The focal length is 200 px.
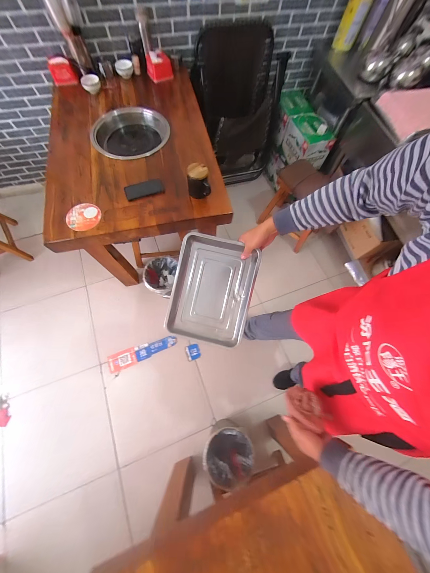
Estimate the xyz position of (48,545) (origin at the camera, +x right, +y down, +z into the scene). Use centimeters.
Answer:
(-89.3, 139.5, 106.1)

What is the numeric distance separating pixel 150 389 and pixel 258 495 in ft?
3.132

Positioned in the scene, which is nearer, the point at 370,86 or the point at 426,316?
the point at 426,316

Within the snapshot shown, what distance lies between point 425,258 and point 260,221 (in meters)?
1.687

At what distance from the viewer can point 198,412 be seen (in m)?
1.292

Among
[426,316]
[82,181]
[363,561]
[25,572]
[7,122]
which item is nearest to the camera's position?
[426,316]

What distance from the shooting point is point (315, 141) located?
56.53 inches

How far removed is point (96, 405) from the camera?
1.351m

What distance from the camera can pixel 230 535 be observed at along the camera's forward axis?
51.6 centimetres

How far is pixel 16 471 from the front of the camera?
117.1 centimetres

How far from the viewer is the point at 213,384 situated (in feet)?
4.445

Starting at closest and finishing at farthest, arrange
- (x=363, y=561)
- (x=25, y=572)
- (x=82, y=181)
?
1. (x=363, y=561)
2. (x=82, y=181)
3. (x=25, y=572)

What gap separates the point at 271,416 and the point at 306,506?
0.784m

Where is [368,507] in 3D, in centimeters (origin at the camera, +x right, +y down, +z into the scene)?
(29.4, 42.5, 37.8)

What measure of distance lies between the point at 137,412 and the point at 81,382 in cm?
46.1

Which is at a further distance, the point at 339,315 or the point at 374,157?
the point at 374,157

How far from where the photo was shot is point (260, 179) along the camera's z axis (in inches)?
80.35

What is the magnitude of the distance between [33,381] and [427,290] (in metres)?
1.942

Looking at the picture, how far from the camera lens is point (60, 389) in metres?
1.343

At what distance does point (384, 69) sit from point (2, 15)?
83.66 inches

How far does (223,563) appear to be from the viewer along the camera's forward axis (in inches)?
19.55

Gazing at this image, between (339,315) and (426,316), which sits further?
(339,315)

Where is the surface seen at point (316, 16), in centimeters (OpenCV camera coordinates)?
(70.0, -186.4, 136.4)
